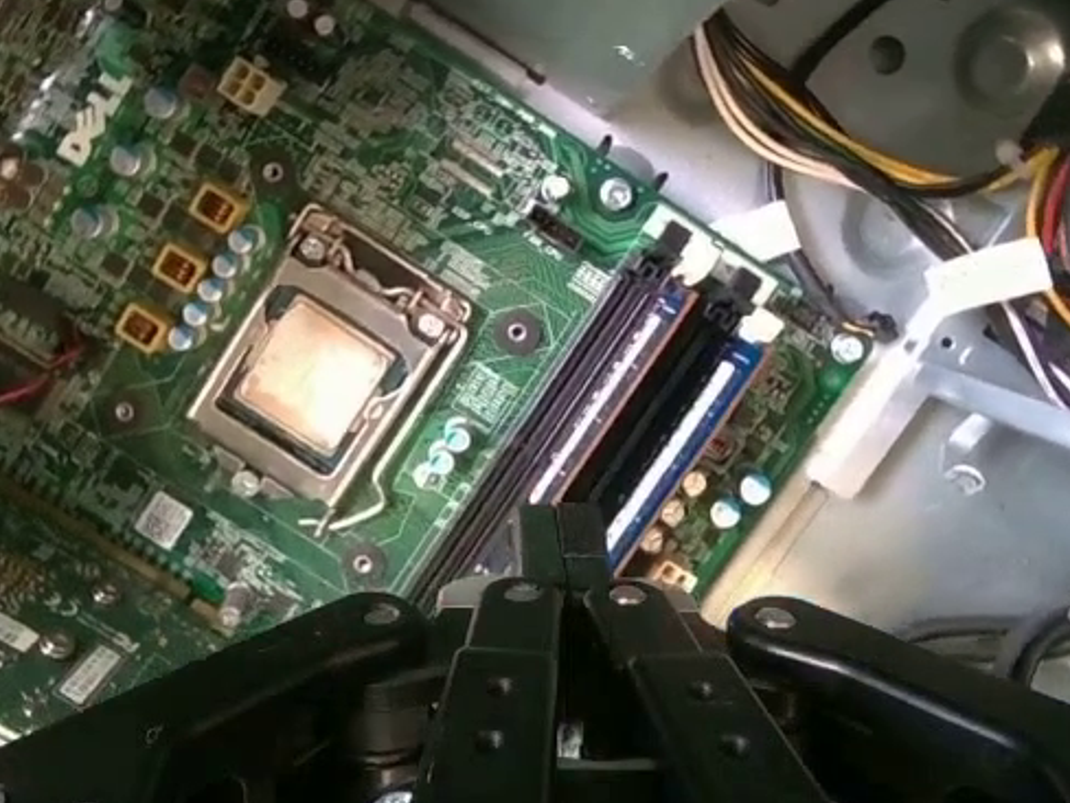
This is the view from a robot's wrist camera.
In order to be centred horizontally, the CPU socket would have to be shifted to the right.
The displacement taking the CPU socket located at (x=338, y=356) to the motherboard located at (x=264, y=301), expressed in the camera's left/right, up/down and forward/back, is 0.019 meters left, 0.014 meters up and 0.000 meters forward.
